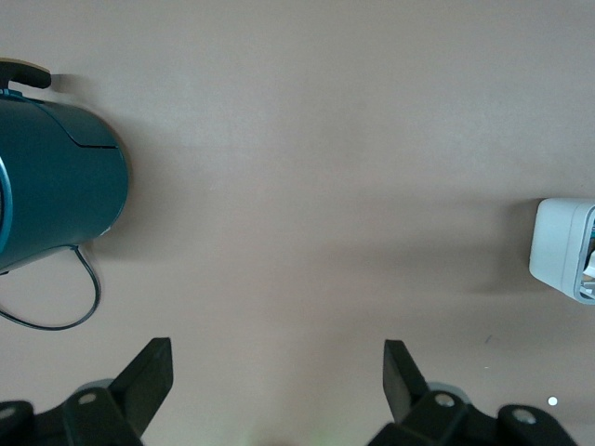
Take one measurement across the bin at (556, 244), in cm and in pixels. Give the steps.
Real size ≈ 14.8 cm
Opposite edges: (561, 198), (561, 292)
Size in the image = 292 − 198 = 94 px
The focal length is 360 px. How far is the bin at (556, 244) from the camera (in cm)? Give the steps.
Depth = focal length × real size ÷ size in the image = 360 × 14.8 ÷ 94 = 56.7 cm
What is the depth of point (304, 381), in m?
0.677
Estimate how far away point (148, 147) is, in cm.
59.7
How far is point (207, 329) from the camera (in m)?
0.657
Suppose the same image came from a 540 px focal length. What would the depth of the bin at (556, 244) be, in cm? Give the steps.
Depth = focal length × real size ÷ size in the image = 540 × 14.8 ÷ 94 = 85.0 cm
